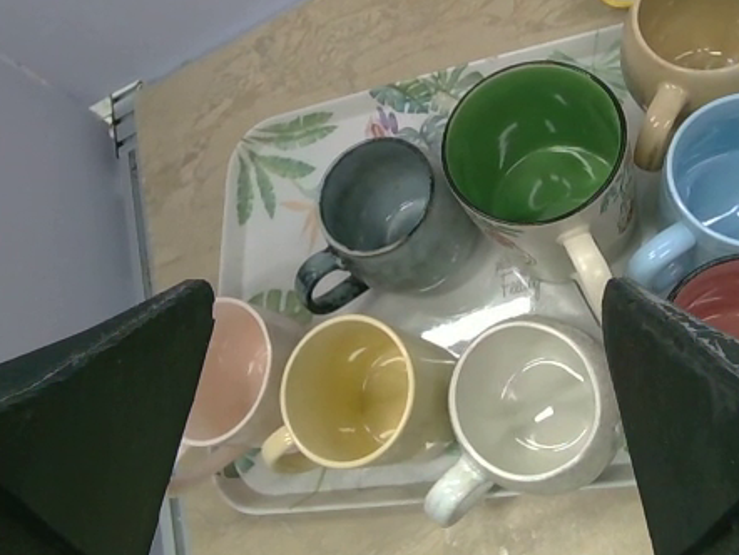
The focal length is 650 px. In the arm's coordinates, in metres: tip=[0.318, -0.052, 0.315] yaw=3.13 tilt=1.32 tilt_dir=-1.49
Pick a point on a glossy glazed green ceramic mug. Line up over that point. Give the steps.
Glossy glazed green ceramic mug: at (539, 169)
Spot straight below the gripper: (583, 429)
Error right in the image: about -0.011 m
Error up in the image: about 0.166 m
Image right, in the arm's axes = (cos(yaw), sin(yaw)) = (cos(3.13), sin(3.13)) = (-1.000, 0.012)
Image up, in the arm's axes = (-sin(yaw), cos(yaw)) = (-0.012, -1.000)
Move = error right * image right + error up * image up = -0.011 * (-1.000, 0.012) + 0.166 * (-0.012, -1.000) = (0.009, -0.166) m
Goal = tip + move = (0.318, -0.052) + (0.009, -0.166) = (0.327, -0.218) m
Length of the move = sqrt(0.009^2 + (-0.166)^2) = 0.166 m
Already lined up (within 0.02 m)? 0.166 >= 0.02, so no
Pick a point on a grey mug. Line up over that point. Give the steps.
Grey mug: at (397, 253)
Spot straight below the gripper: (583, 429)
Error right in the image: about -0.088 m
Error up in the image: about 0.094 m
Image right, in the arm's axes = (cos(yaw), sin(yaw)) = (cos(3.13), sin(3.13)) = (-1.000, 0.012)
Image up, in the arm's axes = (-sin(yaw), cos(yaw)) = (-0.012, -1.000)
Move = error right * image right + error up * image up = -0.088 * (-1.000, 0.012) + 0.094 * (-0.012, -1.000) = (0.087, -0.095) m
Goal = tip + move = (0.318, -0.052) + (0.087, -0.095) = (0.405, -0.147) m
Length of the move = sqrt(0.087^2 + (-0.095)^2) = 0.129 m
Already lined up (within 0.02 m)? 0.129 >= 0.02, so no
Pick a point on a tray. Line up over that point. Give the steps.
Tray: at (278, 161)
Spot straight below the gripper: (583, 429)
Error right in the image: about -0.236 m
Error up in the image: about 0.225 m
Image right, in the arm's axes = (cos(yaw), sin(yaw)) = (cos(3.13), sin(3.13)) = (-1.000, 0.012)
Image up, in the arm's axes = (-sin(yaw), cos(yaw)) = (-0.012, -1.000)
Move = error right * image right + error up * image up = -0.236 * (-1.000, 0.012) + 0.225 * (-0.012, -1.000) = (0.233, -0.228) m
Goal = tip + move = (0.318, -0.052) + (0.233, -0.228) = (0.551, -0.280) m
Length of the move = sqrt(0.233^2 + (-0.228)^2) = 0.326 m
Already lined up (within 0.02 m)? 0.326 >= 0.02, so no
